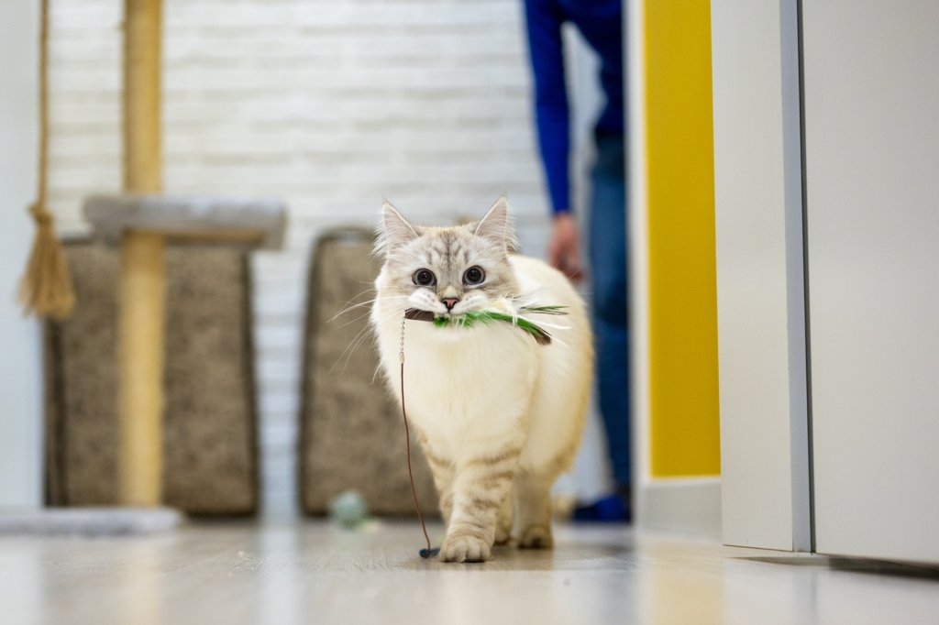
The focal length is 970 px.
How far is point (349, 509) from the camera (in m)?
2.576
